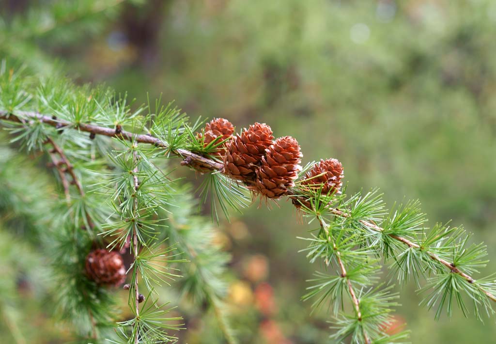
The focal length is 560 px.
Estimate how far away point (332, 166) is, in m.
0.283
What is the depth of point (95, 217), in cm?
35.7
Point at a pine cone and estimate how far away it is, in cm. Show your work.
Pixel: (279, 167)
Opposite edges: (265, 195), (293, 138)
Apparent size = √((293 − 265)² + (195 − 138)²) = 64 px
Real size ≈ 3.1 cm
Distance from the camera = focal length × real size / apparent size = 560 × 3.1 / 64 = 27.1 cm
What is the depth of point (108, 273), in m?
0.340
